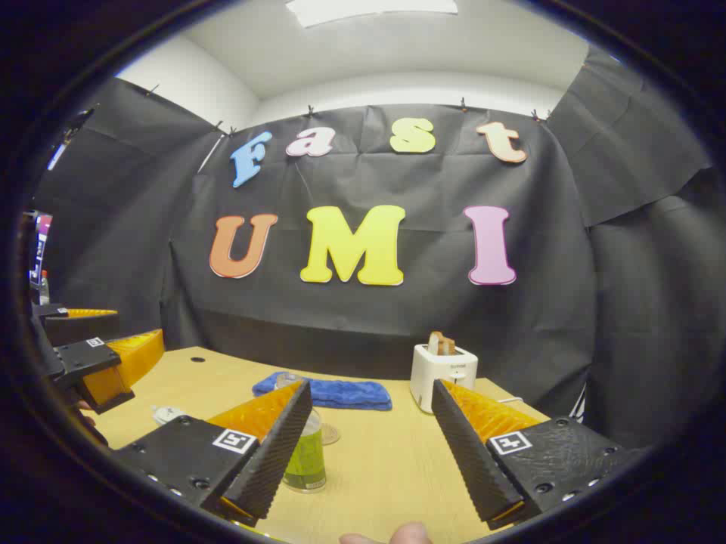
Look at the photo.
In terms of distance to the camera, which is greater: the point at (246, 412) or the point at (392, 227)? The point at (392, 227)
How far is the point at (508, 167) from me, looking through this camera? Approximately 77.5cm
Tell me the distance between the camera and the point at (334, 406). Approximately 50.1cm
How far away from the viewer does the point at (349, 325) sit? Approximately 75.4cm
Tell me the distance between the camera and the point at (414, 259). Approximately 77.3cm
